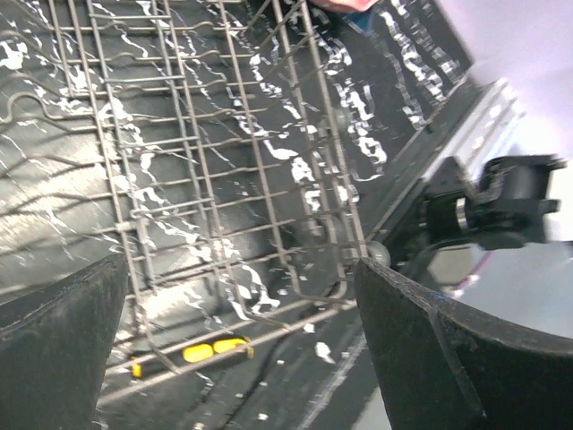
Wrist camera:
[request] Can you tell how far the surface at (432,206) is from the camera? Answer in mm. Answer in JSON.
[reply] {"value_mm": 487}
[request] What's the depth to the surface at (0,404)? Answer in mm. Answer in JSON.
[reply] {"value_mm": 66}
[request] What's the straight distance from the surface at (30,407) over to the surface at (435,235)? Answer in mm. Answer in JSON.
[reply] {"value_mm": 473}
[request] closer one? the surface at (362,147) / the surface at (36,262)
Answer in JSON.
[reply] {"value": "surface at (36,262)"}
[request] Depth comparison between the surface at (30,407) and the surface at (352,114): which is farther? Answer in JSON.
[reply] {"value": "surface at (352,114)"}
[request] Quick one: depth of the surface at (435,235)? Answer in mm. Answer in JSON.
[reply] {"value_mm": 488}
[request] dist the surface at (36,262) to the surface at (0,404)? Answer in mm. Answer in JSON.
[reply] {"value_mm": 254}
